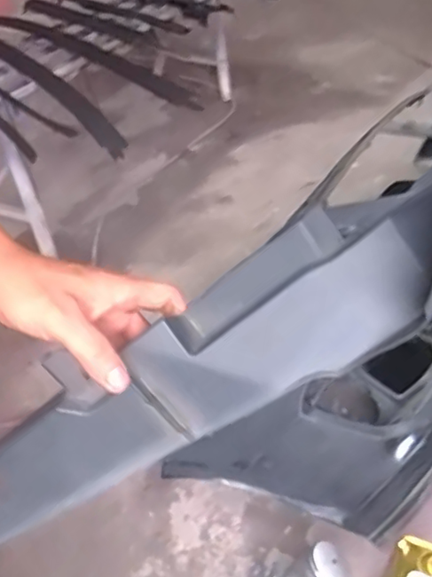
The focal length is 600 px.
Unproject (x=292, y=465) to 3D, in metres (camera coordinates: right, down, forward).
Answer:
(0.147, 0.347, 1.133)

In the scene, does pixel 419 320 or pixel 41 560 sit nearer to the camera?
pixel 419 320

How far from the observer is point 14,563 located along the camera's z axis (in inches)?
42.30

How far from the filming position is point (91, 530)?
3.770ft

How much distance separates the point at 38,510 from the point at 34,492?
0.018 metres

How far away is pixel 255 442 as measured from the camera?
3.738 feet

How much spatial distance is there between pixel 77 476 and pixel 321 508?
800 millimetres

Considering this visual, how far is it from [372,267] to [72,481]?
27.2cm

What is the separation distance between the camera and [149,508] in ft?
3.944

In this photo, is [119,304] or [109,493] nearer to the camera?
[119,304]

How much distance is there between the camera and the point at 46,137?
95.82 inches

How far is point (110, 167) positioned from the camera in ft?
7.782

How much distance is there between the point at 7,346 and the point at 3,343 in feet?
0.052

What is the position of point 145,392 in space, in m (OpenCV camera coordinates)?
(-0.052, 0.077, 0.426)

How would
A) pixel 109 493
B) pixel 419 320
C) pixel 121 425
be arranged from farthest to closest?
pixel 109 493, pixel 121 425, pixel 419 320

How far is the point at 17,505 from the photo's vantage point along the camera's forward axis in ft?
1.527

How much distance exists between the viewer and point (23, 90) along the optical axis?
1826 mm

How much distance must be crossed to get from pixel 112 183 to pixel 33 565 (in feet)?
5.209

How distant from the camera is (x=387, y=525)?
1143 mm

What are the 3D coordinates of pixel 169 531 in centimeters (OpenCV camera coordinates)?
(-9.5, 49.9, 116.8)

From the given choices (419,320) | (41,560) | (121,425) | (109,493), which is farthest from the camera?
(109,493)

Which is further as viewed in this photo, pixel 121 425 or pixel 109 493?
pixel 109 493

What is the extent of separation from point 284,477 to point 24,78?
4.552 feet
